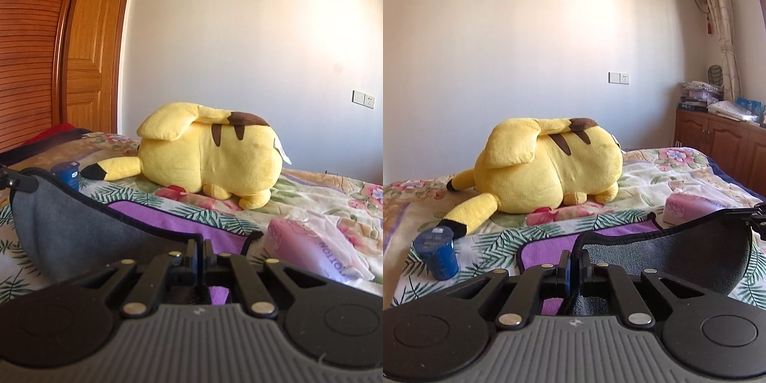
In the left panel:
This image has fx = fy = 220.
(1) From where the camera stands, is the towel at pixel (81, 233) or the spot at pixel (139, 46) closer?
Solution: The towel at pixel (81, 233), it seems.
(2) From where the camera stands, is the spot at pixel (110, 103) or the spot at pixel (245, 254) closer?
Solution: The spot at pixel (245, 254), it seems.
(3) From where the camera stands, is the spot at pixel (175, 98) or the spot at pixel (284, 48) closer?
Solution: The spot at pixel (284, 48), it seems.
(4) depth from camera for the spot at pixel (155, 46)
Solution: 1.4m or so.
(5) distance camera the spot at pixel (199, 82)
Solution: I'd say 1.4m.
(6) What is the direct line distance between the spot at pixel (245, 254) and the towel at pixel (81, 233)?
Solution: ~0.2m
